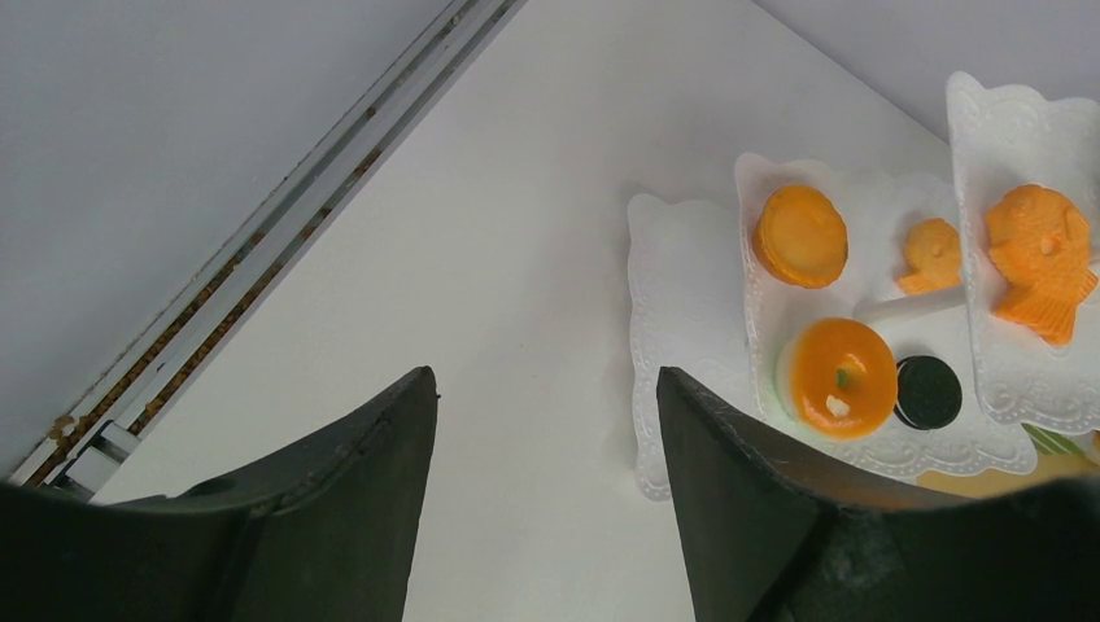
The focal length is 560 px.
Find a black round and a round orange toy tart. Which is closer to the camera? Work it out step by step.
Black round: pixel (929, 389), depth ≈ 34.1 cm
Round orange toy tart: pixel (838, 372), depth ≈ 30.5 cm
Compare the depths: 30.5 < 34.1
Closer to the camera: round orange toy tart
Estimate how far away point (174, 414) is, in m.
0.372
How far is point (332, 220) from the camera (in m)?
0.428
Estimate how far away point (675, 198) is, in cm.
49.7
